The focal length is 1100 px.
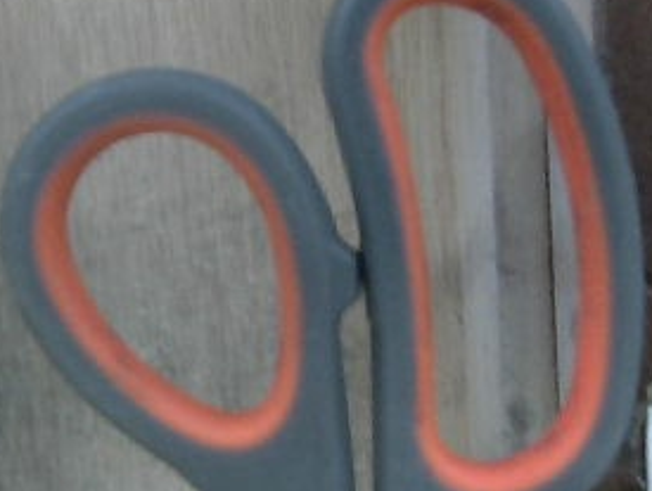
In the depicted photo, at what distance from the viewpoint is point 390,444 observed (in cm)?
14.1

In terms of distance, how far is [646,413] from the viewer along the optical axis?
179 millimetres

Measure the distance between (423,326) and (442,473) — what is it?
0.062ft

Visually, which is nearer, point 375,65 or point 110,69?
point 375,65

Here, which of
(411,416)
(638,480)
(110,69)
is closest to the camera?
(411,416)

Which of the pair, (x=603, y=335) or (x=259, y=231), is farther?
(x=259, y=231)

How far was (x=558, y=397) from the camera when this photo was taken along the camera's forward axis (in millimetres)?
198

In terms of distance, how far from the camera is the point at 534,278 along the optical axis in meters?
0.20

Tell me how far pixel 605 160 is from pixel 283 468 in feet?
0.19

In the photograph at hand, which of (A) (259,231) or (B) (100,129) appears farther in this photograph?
(A) (259,231)

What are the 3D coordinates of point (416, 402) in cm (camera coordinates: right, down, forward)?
(1.1, 2.0, 14.0)

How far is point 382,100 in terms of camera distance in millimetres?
142

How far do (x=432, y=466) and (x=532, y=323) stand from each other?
6.5cm

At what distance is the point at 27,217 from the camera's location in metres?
0.14

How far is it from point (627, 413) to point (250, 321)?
0.10 metres

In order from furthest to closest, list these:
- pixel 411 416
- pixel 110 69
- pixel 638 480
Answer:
pixel 110 69 → pixel 638 480 → pixel 411 416

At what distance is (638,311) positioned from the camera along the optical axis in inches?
5.81

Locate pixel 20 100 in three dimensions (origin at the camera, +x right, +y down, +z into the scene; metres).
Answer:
(-0.061, -0.029, 0.220)

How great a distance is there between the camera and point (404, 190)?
0.462 feet

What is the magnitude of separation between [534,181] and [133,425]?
9.4cm

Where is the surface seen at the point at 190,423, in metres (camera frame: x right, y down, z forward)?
(-0.017, 0.023, 0.139)

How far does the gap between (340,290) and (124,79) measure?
0.126 ft

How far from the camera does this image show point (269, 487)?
0.14 meters
